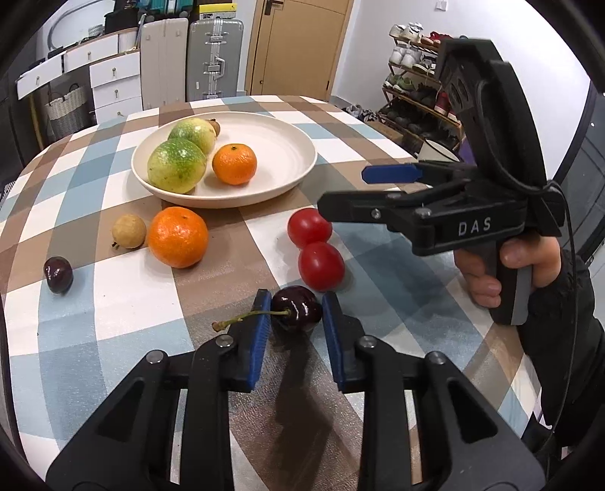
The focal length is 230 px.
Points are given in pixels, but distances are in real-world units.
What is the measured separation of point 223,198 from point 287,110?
1.253ft

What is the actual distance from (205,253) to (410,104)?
2062 millimetres

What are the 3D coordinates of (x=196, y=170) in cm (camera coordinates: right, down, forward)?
(-9.4, -6.2, 19.8)

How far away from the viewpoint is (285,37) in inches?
68.61

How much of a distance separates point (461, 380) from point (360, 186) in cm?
27.4

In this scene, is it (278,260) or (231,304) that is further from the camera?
(278,260)

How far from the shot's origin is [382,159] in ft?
1.22

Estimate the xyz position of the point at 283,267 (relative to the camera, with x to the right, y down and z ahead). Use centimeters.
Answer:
(-1.0, 2.5, 18.7)

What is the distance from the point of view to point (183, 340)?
13.1 centimetres

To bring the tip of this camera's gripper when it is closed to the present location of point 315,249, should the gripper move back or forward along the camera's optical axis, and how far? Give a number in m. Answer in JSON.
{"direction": "forward", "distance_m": 0.030}

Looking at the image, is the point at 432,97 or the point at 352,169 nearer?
the point at 352,169

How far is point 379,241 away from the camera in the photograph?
0.729ft

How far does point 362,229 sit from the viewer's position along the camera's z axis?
231 mm

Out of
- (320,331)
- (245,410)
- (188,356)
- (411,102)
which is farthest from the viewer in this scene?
(411,102)

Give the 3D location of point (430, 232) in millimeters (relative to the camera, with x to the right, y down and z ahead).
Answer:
(59, -2, 91)

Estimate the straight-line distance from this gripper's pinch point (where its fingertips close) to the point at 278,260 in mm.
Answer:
64

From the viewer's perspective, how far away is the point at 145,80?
112.9 centimetres

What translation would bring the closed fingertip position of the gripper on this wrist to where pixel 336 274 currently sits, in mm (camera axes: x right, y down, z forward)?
(28, -9, 26)

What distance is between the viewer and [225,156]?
0.22m

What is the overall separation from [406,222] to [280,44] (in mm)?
2620

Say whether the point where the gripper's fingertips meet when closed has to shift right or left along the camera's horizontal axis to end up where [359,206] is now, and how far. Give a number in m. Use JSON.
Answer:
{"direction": "right", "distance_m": 0.038}

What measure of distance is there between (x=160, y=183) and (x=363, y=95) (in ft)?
8.61

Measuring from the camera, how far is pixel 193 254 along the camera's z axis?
0.508 feet

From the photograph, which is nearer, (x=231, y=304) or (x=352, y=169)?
(x=231, y=304)

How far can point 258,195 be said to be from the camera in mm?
197

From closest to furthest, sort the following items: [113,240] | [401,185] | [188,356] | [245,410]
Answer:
[188,356] → [245,410] → [113,240] → [401,185]

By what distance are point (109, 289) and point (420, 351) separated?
252mm
